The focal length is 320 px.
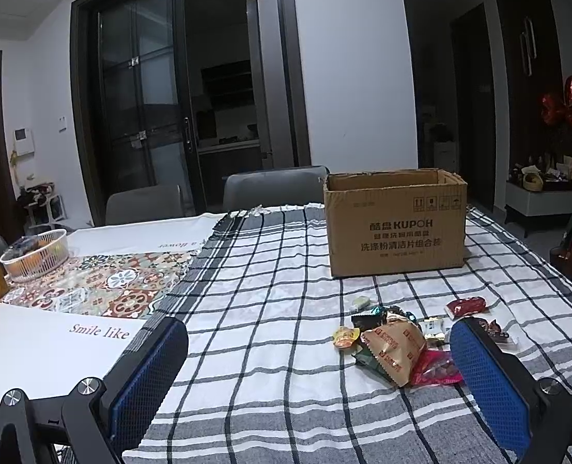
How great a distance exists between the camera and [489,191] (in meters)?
2.706

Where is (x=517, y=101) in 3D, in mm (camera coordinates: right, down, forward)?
(1921, -1112, 1985)

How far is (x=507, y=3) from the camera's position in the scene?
5.480ft

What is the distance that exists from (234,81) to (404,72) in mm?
2687

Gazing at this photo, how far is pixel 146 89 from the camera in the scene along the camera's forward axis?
1743mm

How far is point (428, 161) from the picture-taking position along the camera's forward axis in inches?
137.94

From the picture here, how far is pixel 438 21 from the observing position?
2.919 metres

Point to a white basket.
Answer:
(36, 247)

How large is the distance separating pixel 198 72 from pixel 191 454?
409.0 centimetres

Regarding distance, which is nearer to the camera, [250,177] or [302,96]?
[250,177]

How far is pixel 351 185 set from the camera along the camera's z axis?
0.607 m

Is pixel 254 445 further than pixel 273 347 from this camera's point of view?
No

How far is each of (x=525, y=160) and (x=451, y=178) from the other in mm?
2465

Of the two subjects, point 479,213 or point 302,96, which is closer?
point 479,213

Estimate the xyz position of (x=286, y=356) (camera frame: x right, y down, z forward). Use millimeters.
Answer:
(-2, 153, 368)

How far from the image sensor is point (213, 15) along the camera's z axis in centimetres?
298.4

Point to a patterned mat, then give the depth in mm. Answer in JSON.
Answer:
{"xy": [106, 281], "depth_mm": 644}

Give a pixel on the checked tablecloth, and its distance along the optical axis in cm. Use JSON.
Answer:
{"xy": [271, 368], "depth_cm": 35.2}

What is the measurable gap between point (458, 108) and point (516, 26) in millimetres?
1411

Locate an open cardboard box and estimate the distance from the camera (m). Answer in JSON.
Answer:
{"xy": [395, 221], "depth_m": 0.477}

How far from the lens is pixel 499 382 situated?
66 mm
